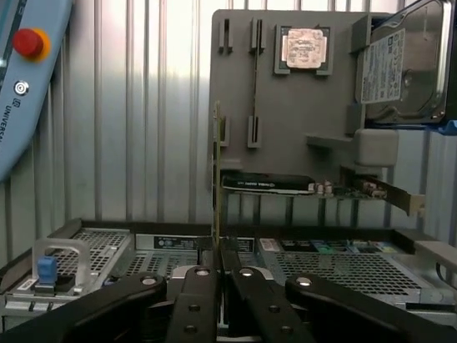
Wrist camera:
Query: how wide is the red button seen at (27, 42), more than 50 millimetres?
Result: no
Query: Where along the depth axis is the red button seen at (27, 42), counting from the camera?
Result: 345 millimetres
